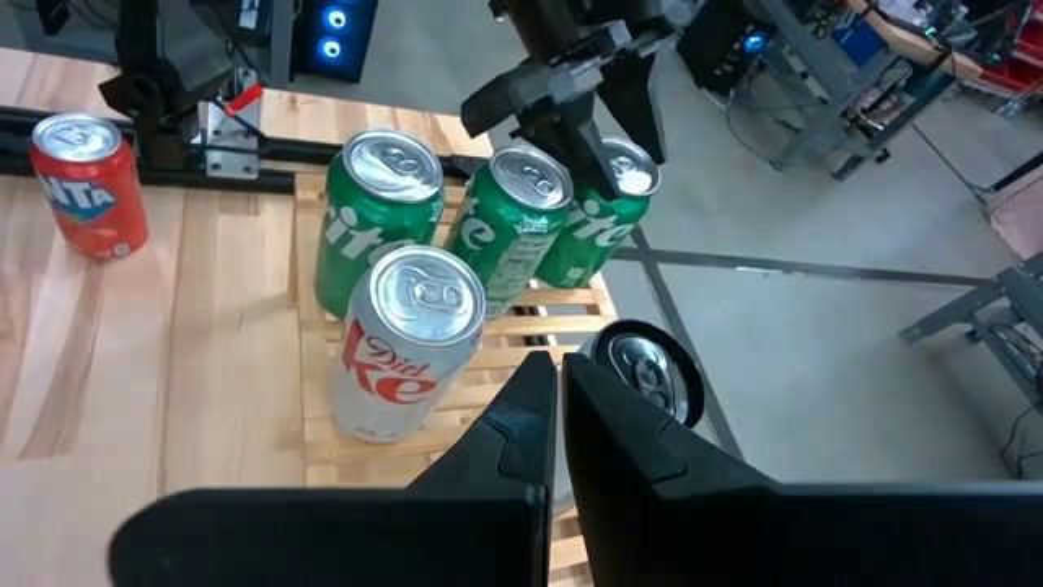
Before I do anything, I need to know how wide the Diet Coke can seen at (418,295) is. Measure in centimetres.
Roughly 6 centimetres.
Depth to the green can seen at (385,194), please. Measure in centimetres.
Depth: 27 centimetres.
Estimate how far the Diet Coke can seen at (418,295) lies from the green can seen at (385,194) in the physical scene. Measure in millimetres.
roughly 60 millimetres
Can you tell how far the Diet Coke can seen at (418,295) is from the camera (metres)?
Around 0.24 metres.
